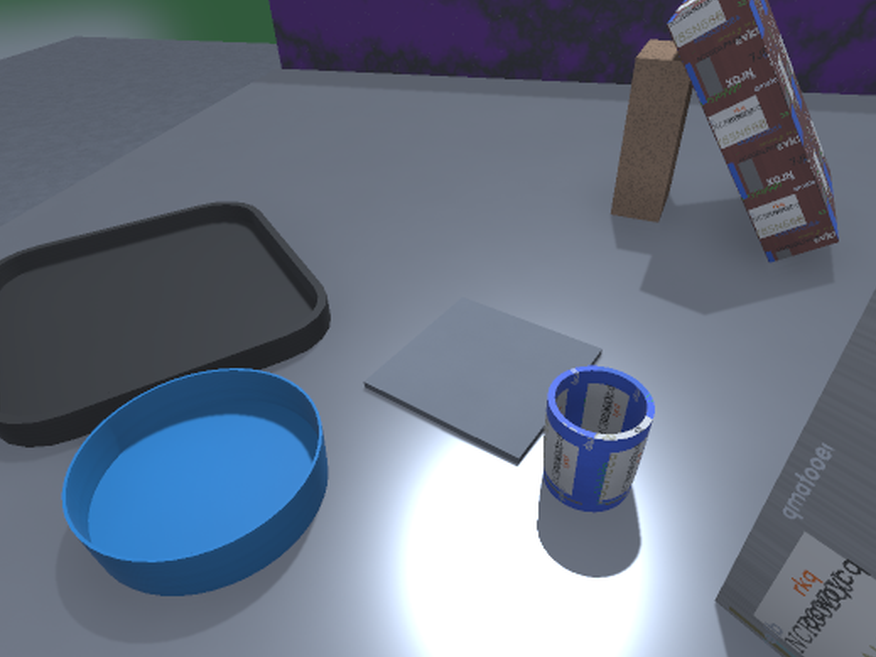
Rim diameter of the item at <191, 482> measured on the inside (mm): 85
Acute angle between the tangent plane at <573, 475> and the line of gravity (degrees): 2
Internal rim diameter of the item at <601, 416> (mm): 31
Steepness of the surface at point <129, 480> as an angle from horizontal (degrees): 0
